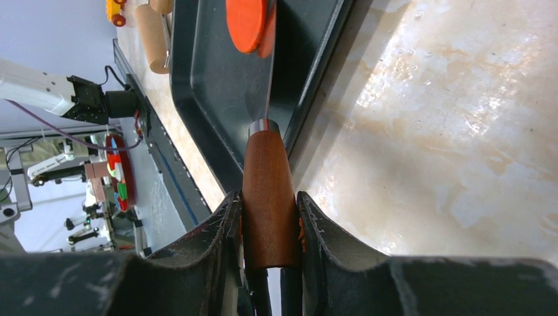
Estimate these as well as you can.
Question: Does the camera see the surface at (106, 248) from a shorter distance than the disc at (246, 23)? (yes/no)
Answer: no

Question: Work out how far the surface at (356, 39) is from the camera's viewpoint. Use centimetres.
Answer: 16.2 cm

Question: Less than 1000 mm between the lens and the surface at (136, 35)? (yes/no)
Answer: yes

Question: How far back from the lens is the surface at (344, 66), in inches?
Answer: 6.8 in

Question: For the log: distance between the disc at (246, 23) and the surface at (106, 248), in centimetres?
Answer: 351.1 cm

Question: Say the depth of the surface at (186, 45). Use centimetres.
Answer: 34.7 cm

